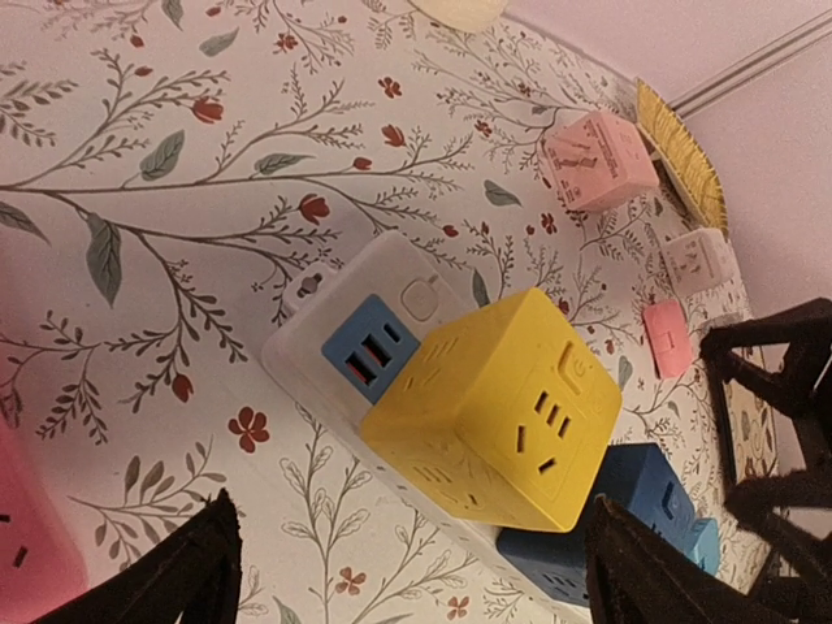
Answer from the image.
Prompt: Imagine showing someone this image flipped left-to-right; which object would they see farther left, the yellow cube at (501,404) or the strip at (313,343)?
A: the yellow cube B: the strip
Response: A

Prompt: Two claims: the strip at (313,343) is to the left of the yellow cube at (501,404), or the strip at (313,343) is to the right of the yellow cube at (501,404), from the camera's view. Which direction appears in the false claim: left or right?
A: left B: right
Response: B

